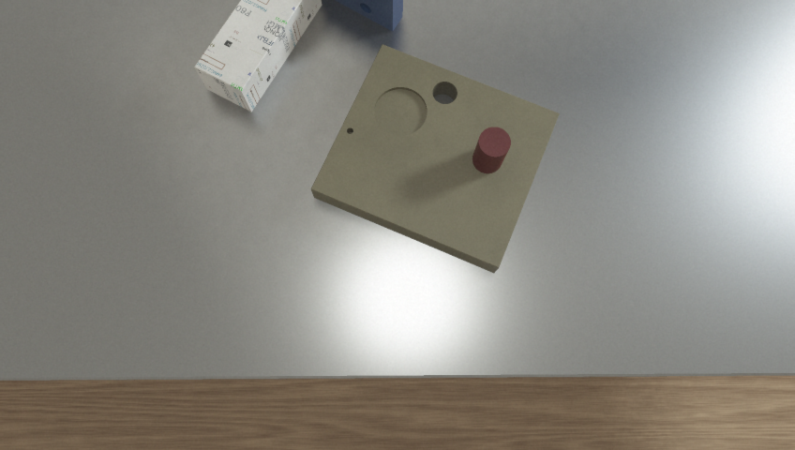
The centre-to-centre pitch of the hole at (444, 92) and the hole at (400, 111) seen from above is 5cm.
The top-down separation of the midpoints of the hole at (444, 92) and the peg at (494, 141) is 8cm.
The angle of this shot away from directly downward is 15 degrees.
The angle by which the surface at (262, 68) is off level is 89 degrees.
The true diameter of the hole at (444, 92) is 2cm.
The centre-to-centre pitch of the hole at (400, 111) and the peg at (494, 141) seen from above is 9cm.
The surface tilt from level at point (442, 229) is 0 degrees.
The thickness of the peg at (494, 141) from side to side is 3cm.
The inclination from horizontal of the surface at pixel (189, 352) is 0 degrees.
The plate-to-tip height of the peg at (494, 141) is 4cm.
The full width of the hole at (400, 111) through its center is 5cm.
